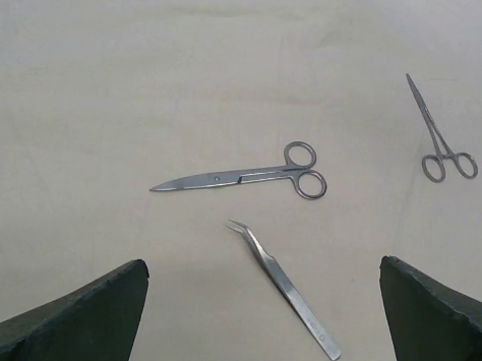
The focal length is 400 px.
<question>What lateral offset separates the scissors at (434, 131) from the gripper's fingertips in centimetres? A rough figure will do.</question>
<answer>16 centimetres right</answer>
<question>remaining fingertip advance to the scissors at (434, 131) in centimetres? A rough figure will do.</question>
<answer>Around 23 centimetres</answer>
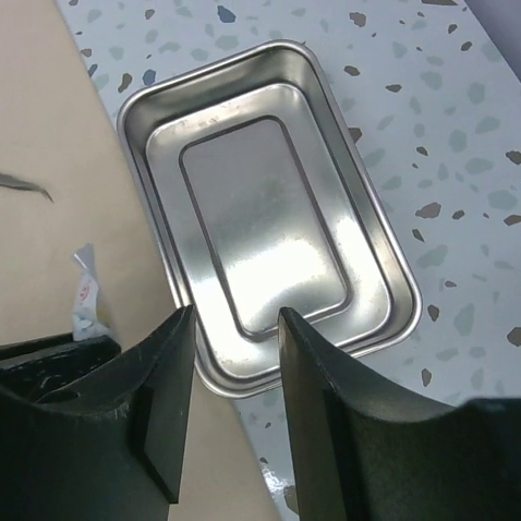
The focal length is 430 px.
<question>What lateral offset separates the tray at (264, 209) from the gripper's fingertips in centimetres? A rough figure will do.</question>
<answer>2 centimetres right</answer>
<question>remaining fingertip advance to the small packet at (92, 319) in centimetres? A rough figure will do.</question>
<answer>Around 3 centimetres</answer>
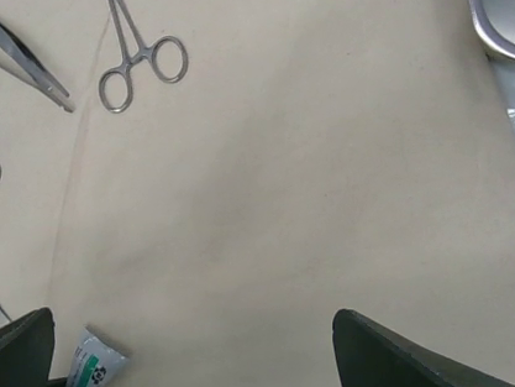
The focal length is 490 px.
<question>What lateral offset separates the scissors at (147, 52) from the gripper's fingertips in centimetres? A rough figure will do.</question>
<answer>3 centimetres left</answer>
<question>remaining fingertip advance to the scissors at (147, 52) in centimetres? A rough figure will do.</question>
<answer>Around 22 centimetres</answer>
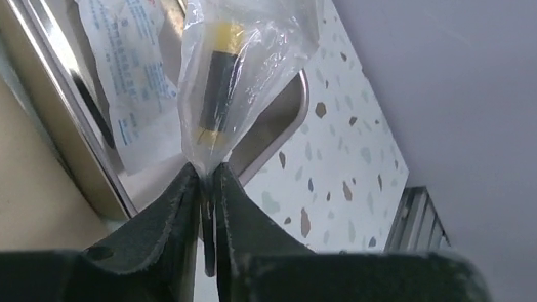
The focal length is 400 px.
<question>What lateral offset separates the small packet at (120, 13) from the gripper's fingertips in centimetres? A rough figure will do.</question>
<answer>5 centimetres left</answer>
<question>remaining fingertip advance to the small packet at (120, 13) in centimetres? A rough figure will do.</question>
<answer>Around 10 centimetres</answer>
